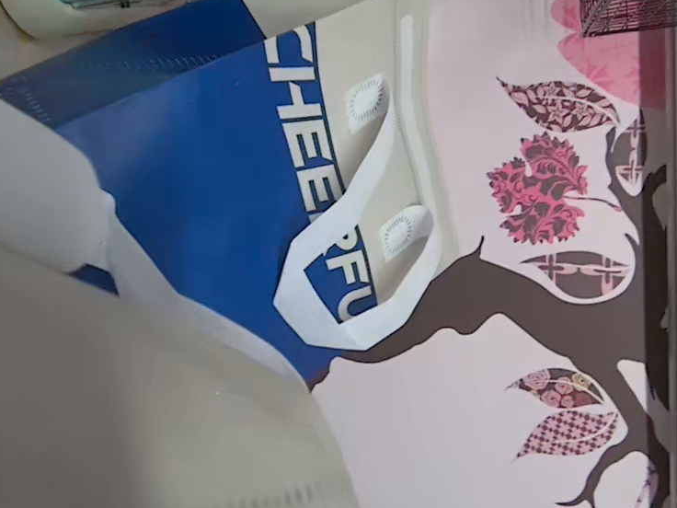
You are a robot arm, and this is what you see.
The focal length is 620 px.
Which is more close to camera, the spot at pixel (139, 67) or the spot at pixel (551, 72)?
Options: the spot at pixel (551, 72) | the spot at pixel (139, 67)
the spot at pixel (139, 67)
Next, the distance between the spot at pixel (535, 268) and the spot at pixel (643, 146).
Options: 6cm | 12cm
12cm
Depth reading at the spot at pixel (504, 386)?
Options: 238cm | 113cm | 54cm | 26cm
54cm
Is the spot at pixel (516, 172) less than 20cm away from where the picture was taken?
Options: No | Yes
No
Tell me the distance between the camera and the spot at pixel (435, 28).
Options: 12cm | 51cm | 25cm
51cm
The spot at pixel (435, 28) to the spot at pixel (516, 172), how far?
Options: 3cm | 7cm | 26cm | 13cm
13cm
